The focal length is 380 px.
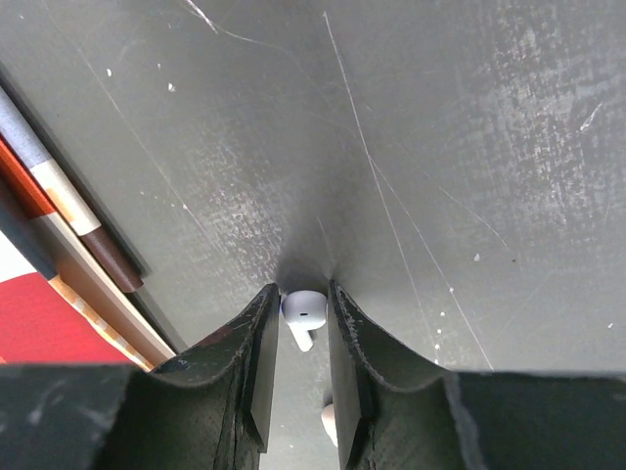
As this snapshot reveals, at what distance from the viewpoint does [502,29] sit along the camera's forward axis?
0.331ft

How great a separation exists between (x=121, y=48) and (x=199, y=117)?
0.101 ft

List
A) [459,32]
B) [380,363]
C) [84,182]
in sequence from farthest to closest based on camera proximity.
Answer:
1. [84,182]
2. [459,32]
3. [380,363]

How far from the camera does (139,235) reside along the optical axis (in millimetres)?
153

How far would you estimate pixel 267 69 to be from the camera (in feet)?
0.378

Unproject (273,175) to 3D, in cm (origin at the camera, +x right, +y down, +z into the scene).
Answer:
(-1.4, -2.1, 13.2)

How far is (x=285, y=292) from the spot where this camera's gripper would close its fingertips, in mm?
10

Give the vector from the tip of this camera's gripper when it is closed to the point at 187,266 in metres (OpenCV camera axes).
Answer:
(-0.048, -0.008, 0.008)

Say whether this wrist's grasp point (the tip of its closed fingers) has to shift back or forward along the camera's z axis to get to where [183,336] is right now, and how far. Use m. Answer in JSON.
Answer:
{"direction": "forward", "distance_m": 0.028}

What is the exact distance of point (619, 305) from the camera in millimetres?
133

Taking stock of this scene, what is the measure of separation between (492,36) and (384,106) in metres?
0.033

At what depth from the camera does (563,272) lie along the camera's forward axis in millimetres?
131

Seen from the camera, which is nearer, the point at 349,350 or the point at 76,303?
the point at 349,350

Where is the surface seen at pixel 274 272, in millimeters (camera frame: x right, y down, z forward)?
(-15, 14, 151)

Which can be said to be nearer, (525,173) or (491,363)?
(525,173)

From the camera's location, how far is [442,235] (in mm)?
132

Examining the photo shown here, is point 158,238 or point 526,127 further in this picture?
point 158,238

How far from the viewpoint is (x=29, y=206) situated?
144 millimetres

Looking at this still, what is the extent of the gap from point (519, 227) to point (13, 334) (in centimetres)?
23.7

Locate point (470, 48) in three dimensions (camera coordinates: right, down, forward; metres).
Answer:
(0.043, -0.052, 0.104)

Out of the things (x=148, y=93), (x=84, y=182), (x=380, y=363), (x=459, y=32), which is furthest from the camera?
(x=84, y=182)

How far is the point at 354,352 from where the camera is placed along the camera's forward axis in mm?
82

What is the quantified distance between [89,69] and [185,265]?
77mm

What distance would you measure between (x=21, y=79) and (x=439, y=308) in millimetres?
170

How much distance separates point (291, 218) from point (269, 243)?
0.047ft

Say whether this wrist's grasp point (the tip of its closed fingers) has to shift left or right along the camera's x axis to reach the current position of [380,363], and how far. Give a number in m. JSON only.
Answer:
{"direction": "right", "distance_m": 0.017}

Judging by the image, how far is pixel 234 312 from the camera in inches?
6.50
